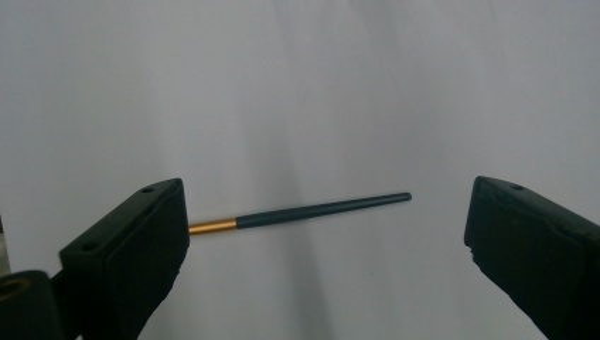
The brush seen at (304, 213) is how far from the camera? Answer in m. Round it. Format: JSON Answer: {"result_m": 0.19}
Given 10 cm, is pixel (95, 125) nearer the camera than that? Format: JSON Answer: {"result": false}
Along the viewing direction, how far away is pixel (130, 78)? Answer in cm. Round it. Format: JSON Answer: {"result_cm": 19}
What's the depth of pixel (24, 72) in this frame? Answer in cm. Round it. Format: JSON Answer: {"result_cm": 18}
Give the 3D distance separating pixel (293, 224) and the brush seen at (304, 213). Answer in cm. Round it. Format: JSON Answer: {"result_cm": 1}
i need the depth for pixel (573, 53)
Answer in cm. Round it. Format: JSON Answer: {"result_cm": 21}
